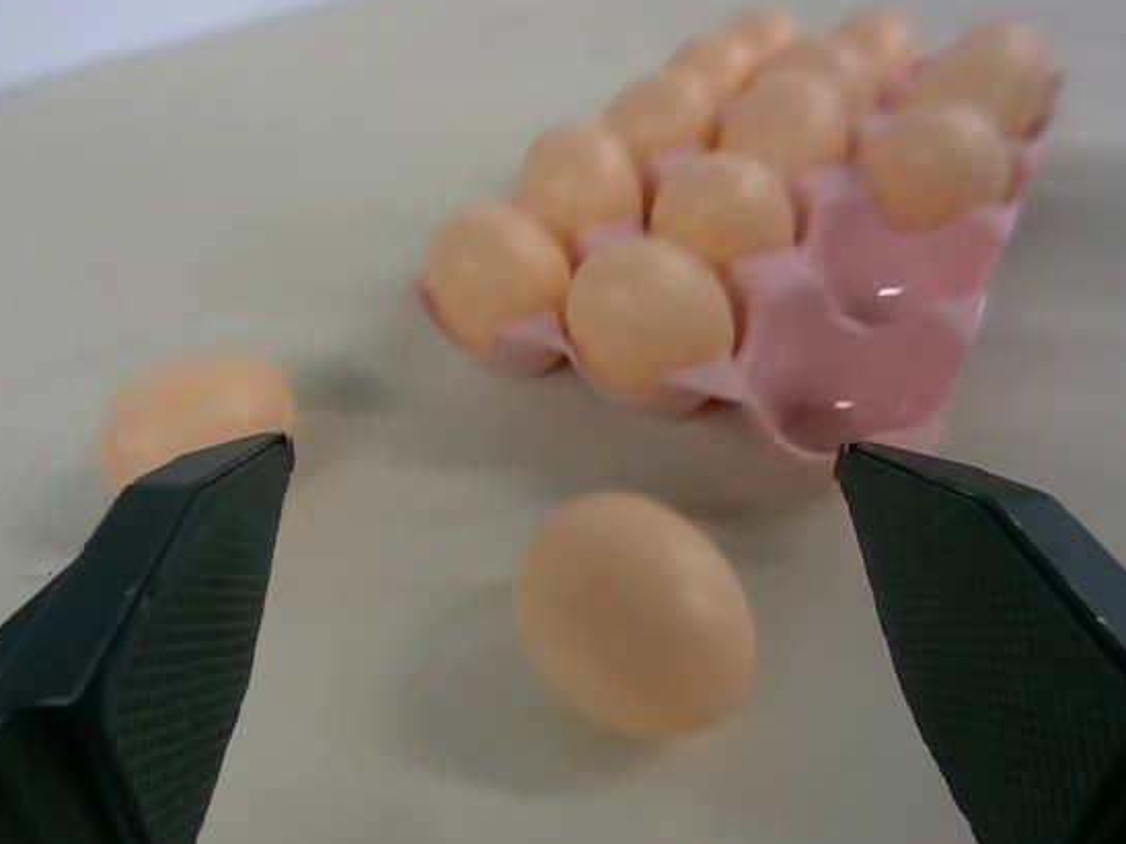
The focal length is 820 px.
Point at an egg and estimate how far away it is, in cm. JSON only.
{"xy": [198, 401], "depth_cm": 20.1}
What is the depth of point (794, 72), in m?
0.290
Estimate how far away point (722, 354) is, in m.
0.216
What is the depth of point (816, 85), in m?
0.281
